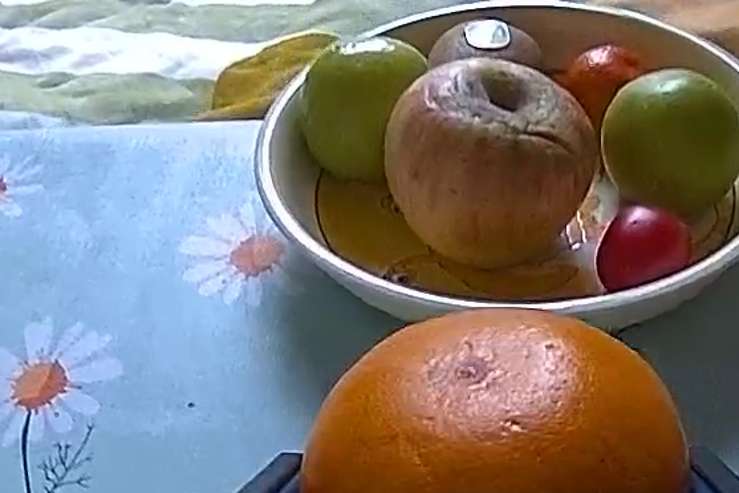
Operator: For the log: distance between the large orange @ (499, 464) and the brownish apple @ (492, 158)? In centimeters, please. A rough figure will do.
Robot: Roughly 20 centimeters.
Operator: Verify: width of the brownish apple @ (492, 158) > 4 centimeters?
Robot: Yes
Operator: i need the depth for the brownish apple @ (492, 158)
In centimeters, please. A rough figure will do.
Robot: Roughly 31 centimeters from the viewpoint.
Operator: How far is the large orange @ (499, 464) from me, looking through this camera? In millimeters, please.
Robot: Looks like 115 millimeters.
